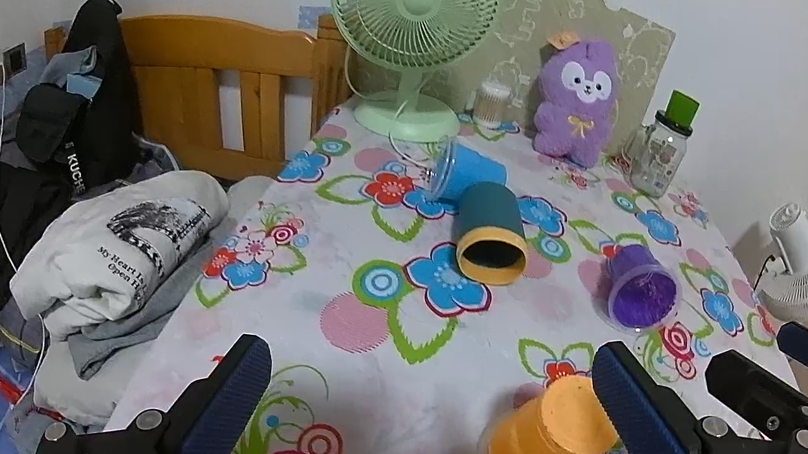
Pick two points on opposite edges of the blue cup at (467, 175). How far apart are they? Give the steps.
Real size ~ 6.6 cm
Edge pixels: (452, 203), (480, 154)
Size in the image = sqrt((480 - 452)**2 + (203 - 154)**2) = 56 px
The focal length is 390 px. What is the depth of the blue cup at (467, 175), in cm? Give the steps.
Depth = focal length * real size / size in the image = 390 * 6.6 / 56 = 46.0 cm
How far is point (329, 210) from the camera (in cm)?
41.0
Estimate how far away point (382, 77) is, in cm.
69.2
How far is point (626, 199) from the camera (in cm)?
57.2
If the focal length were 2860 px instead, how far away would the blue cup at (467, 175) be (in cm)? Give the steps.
Depth = focal length * real size / size in the image = 2860 * 6.6 / 56 = 337.1 cm
